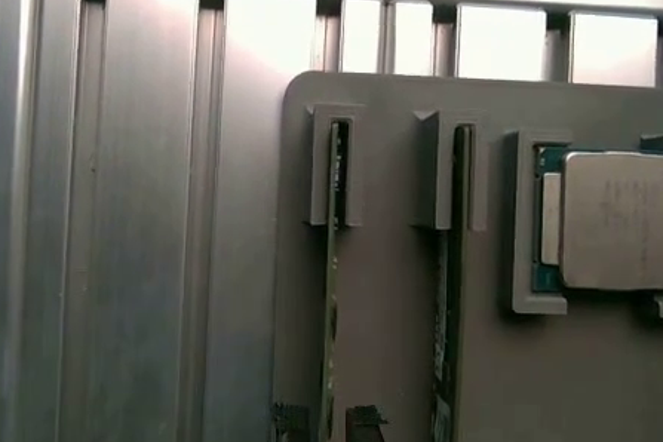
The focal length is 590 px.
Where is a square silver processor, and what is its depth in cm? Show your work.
Pixel: (622, 198)
Endpoints: (619, 290), (622, 154)
Size in pixels = √((622 − 619)² + (290 − 154)²) = 136 px
Physical size ≈ 4.3 cm
Depth = focal length × physical size / size in pixels = 590 × 4.3 / 136 = 18.7 cm
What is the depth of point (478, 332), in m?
0.20
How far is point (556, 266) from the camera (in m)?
0.19
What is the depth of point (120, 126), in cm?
19.6
